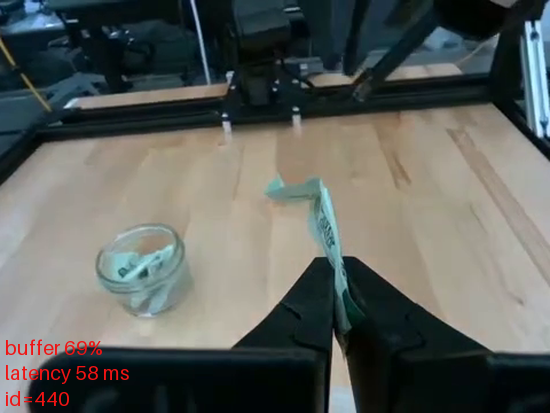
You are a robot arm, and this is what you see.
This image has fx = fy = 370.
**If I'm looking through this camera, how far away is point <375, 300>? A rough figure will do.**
0.07 m

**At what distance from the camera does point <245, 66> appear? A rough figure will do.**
0.53 m

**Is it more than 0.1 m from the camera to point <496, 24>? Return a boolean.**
true

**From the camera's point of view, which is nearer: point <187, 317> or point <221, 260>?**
point <187, 317>

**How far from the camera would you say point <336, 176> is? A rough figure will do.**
0.45 m

